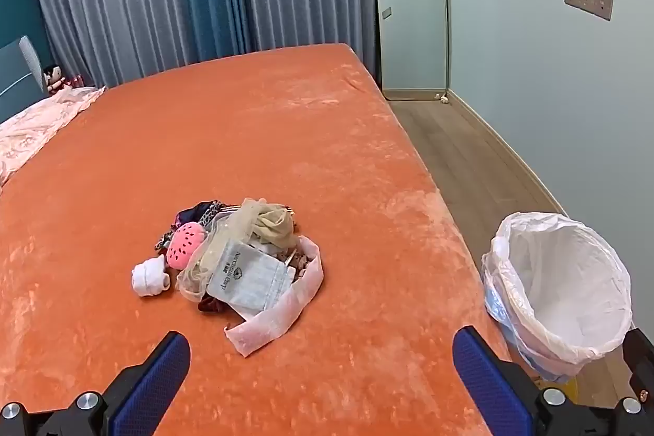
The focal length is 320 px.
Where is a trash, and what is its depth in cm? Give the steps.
Pixel: (234, 263)
Edges: (219, 263), (278, 298)
Apparent size = sqrt((278 - 219)^2 + (298 - 263)^2) = 69 px
Physical size: about 8.4 cm
Distance from the camera = focal length * physical size / apparent size = 320 * 8.4 / 69 = 39.0 cm
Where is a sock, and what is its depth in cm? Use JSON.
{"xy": [150, 279], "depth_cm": 41.0}
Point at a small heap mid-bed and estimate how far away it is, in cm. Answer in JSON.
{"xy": [265, 132], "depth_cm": 75.4}
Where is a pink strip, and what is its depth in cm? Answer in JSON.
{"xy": [276, 320], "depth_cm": 36.6}
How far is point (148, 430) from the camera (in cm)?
7.5
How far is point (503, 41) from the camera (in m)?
1.239
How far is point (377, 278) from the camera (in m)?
0.421
